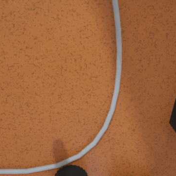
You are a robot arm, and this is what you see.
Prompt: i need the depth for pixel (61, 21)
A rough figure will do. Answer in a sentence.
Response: Looking through the camera, pixel (61, 21) is about 16 centimeters away.

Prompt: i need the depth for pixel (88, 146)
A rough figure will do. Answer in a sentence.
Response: Looking through the camera, pixel (88, 146) is about 19 centimeters away.

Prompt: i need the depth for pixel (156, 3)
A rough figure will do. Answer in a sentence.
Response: Looking through the camera, pixel (156, 3) is about 16 centimeters away.

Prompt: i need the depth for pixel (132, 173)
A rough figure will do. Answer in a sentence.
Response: Looking through the camera, pixel (132, 173) is about 20 centimeters away.

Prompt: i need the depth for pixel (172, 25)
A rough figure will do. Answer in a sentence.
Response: Looking through the camera, pixel (172, 25) is about 17 centimeters away.

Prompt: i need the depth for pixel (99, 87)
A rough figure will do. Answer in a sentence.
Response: Looking through the camera, pixel (99, 87) is about 18 centimeters away.

